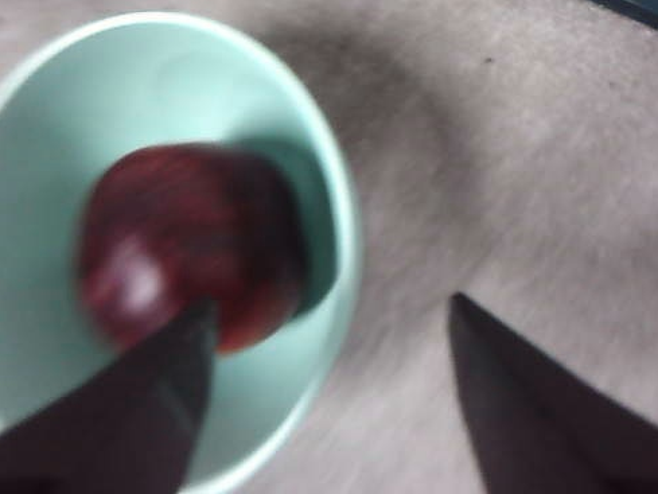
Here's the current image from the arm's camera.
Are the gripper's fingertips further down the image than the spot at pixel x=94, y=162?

Yes

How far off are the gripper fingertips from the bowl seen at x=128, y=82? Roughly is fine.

About 0.10 metres

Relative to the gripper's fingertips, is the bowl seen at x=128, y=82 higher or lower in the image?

Higher

